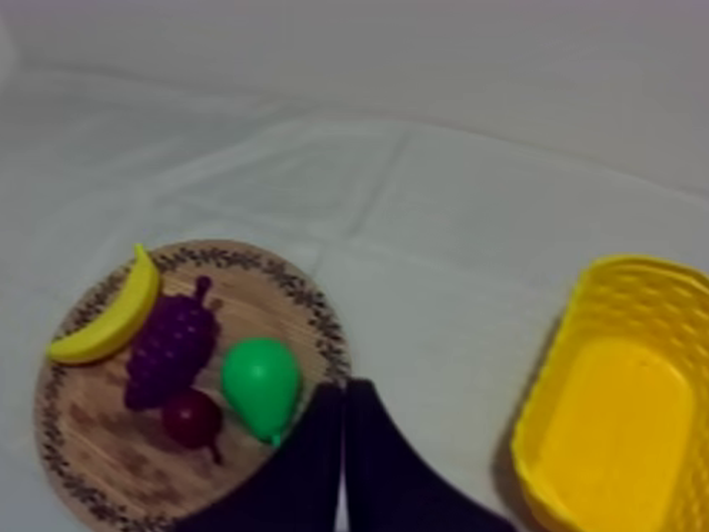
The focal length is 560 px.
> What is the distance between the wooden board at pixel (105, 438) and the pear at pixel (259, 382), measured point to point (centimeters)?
Around 17.1 centimeters.
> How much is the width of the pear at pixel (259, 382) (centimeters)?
Close to 6.1 centimeters.
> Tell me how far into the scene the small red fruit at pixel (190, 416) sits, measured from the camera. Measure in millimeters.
Somewhere near 413 millimeters.
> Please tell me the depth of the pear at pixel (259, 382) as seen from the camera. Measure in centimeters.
The depth is 41.3 centimeters.
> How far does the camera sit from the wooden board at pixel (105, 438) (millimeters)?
The camera is 446 millimeters from the wooden board at pixel (105, 438).
